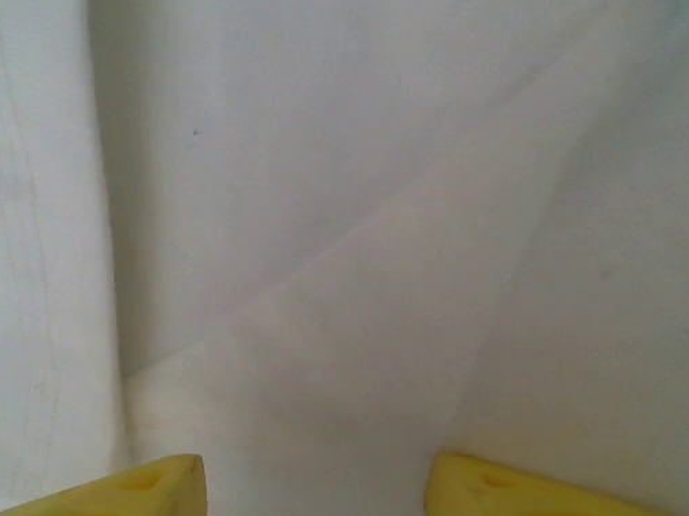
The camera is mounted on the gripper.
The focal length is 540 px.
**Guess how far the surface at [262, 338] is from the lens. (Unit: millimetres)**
111 millimetres

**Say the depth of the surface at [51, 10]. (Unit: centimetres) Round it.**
11 centimetres

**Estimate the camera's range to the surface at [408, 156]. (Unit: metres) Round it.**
0.09 metres

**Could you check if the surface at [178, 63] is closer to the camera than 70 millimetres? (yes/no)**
No

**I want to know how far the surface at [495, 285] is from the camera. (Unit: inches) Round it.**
4 inches

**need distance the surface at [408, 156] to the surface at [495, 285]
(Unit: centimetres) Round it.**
3 centimetres

